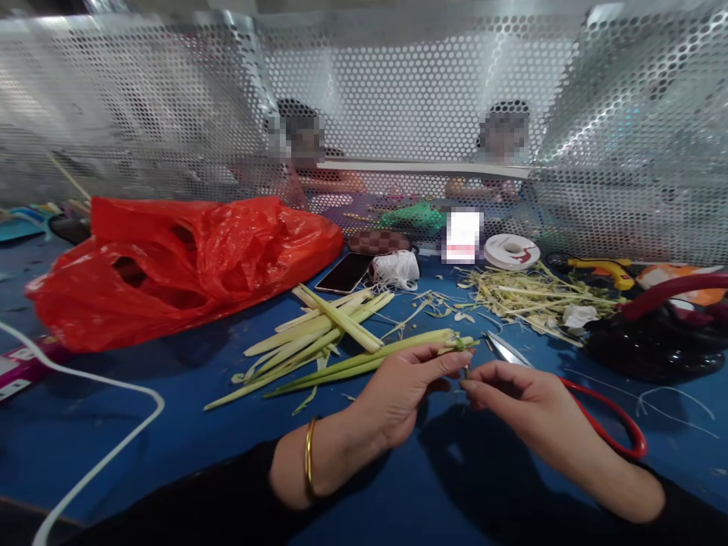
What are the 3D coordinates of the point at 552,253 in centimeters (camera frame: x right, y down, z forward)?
(43.0, -6.0, 46.5)

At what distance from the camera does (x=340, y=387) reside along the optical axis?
309mm

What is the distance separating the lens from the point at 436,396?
0.277m

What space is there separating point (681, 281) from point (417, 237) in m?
0.470

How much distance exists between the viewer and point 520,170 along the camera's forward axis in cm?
37.3

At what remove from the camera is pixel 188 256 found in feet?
1.169

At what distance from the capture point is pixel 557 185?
42.6 centimetres

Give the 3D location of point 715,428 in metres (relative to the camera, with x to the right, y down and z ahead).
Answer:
(0.398, 0.237, 0.197)

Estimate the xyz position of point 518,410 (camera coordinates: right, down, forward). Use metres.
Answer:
(0.120, 0.141, 0.162)

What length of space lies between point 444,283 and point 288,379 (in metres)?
0.338

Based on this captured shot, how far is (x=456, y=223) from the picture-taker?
49.3 cm

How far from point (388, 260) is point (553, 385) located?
0.337 m

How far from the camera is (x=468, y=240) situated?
0.502 m

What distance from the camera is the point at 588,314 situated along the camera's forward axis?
0.998 feet

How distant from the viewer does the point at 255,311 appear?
456 mm

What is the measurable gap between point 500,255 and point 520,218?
137 mm

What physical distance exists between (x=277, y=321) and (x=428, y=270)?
1.066ft
